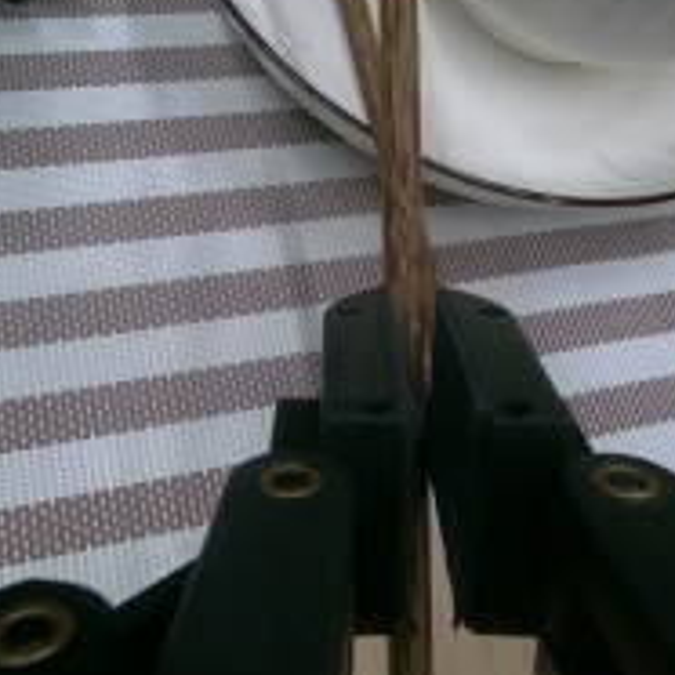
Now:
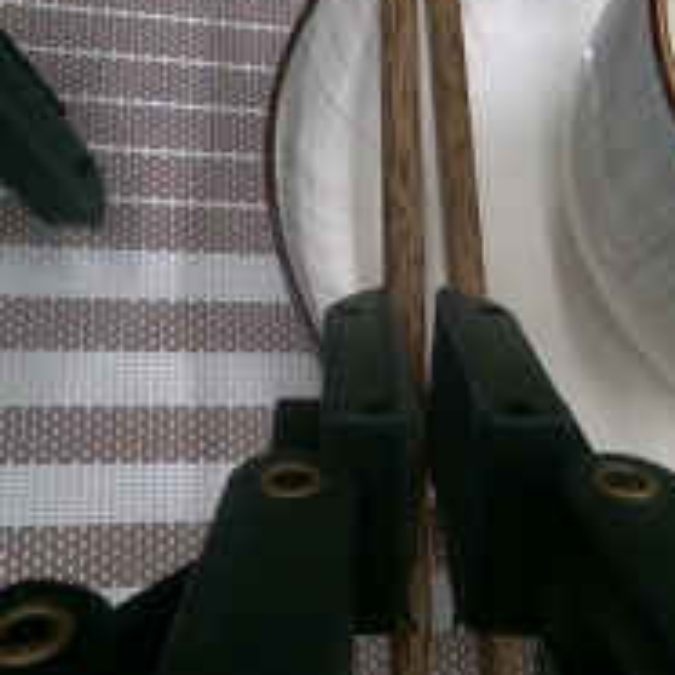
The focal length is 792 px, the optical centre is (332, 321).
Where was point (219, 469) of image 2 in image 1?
[184, 160]
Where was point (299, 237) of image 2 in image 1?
out of view
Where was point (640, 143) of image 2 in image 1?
out of view
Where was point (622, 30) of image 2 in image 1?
out of view
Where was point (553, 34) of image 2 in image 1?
out of view
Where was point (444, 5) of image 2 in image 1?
out of view
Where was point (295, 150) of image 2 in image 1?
out of view
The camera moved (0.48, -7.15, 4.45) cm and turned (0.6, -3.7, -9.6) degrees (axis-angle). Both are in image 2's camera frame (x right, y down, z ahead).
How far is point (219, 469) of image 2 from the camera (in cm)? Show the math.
In image 1: (184, 160)
Lens distortion: small
Corrected for the turn = (184, 160) rotated by (-0.6, 3.7, 9.6) degrees = (264, 152)
Disparity in y = 152 - 469 = -317 px
Pixels from centre = 152 - 321 = -169 px
Depth = (focal length · move down - pixels from centre · move ahead) / disparity = (792 · (-7.15) - (-169) · 4.45) / (-317) = (-5662.8 - (-752.05)) / (-317) = -4910.75 / (-317) = 15.5 cm
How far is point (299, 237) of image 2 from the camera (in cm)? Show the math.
In image 1: out of view, so can't triangulate
Depth ≈ 14.8 cm
